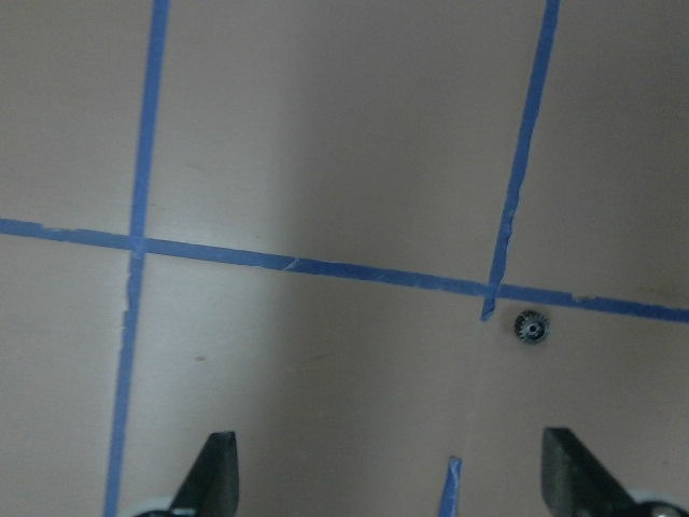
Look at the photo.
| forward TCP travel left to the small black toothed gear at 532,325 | 0.18 meters. |
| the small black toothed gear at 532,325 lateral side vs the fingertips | Right. |
